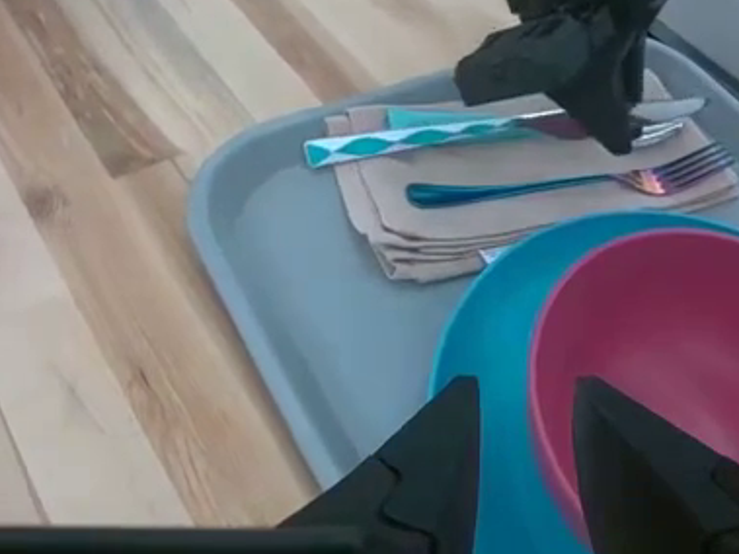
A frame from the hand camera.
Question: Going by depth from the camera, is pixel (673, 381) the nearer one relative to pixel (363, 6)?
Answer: yep

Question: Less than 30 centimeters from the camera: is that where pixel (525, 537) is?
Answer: yep

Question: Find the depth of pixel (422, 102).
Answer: about 40.1 centimeters

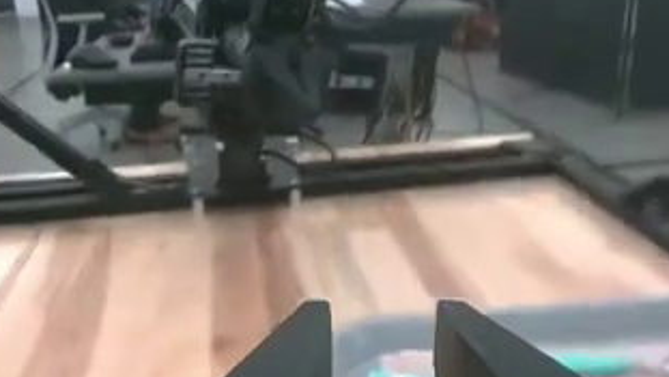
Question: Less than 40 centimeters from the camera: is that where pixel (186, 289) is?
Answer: nope

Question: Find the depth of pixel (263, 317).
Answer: about 54.9 centimeters

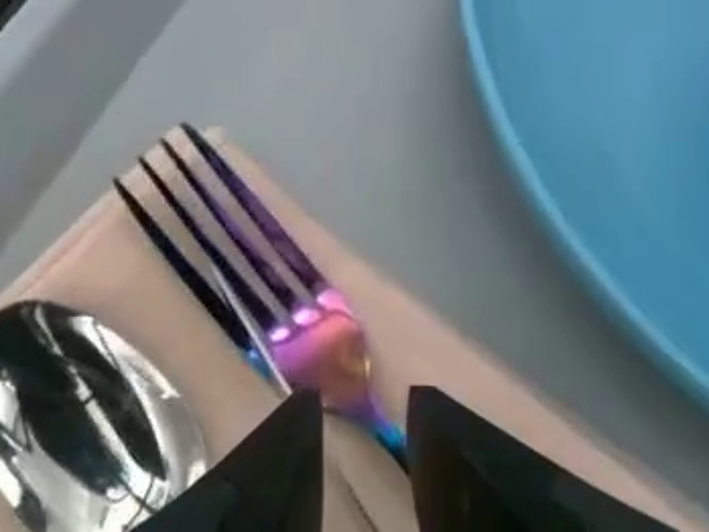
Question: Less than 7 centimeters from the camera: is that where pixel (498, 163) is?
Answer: nope

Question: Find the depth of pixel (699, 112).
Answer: about 18.2 centimeters

